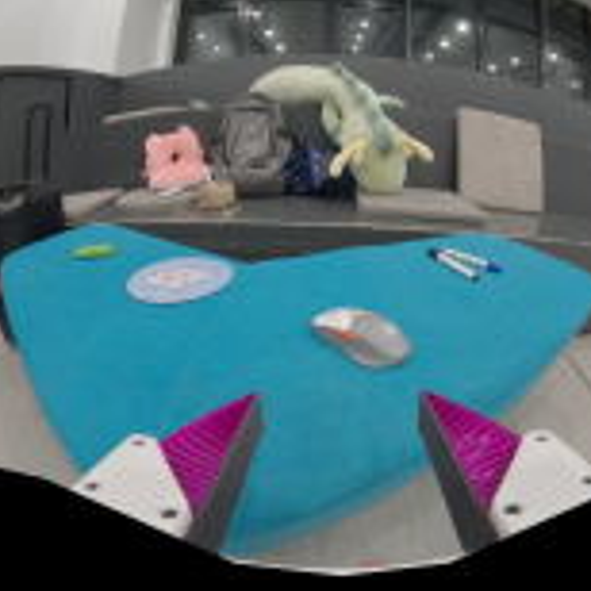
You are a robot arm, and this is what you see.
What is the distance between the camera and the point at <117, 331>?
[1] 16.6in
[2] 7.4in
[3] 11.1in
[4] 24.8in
[1] 16.6in
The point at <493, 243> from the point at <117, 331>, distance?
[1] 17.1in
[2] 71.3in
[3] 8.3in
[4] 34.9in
[4] 34.9in
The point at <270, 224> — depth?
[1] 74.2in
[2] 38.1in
[2] 38.1in
